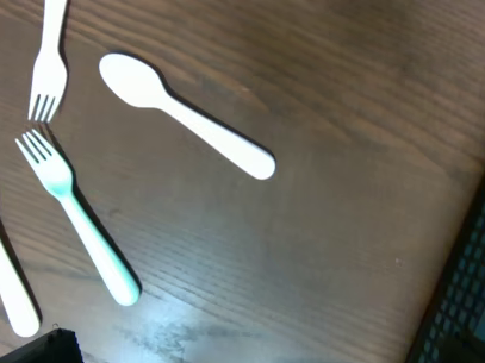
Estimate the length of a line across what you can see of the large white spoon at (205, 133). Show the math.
Real size ≈ 16.2 cm
Endpoints: (103, 58), (265, 177)
Size in pixels = √((265 - 103)² + (177 - 58)²) = 201 px
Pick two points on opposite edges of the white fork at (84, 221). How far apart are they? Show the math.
Real size ≈ 16.5 cm
Endpoints: (28, 132), (135, 302)
Size in pixels = √((135 - 28)² + (302 - 132)²) = 201 px
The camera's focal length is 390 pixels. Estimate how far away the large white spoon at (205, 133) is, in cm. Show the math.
Depth = focal length × real size / size in pixels = 390 × 16.2 / 201 = 31.4 cm
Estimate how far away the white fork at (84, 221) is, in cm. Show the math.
Depth = focal length × real size / size in pixels = 390 × 16.5 / 201 = 32.0 cm
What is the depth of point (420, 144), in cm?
32.5
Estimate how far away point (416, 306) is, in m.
0.337
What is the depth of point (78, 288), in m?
0.327
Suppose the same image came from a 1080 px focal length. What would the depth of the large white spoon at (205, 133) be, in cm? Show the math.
Depth = focal length × real size / size in pixels = 1080 × 16.2 / 201 = 87.0 cm
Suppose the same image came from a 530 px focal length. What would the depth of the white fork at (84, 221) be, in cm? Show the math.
Depth = focal length × real size / size in pixels = 530 × 16.5 / 201 = 43.5 cm
